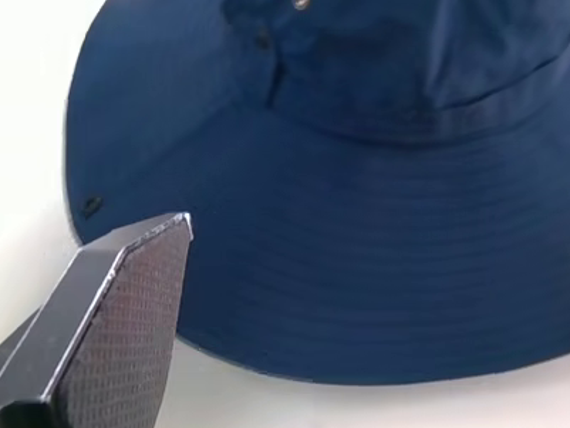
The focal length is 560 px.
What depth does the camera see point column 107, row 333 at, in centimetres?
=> 6.8 centimetres
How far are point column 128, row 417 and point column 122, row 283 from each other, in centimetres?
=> 1.7 centimetres
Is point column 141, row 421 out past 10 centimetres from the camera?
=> nope
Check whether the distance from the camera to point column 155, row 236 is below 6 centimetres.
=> nope
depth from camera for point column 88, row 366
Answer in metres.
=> 0.063 metres
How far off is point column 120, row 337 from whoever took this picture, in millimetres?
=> 71 millimetres
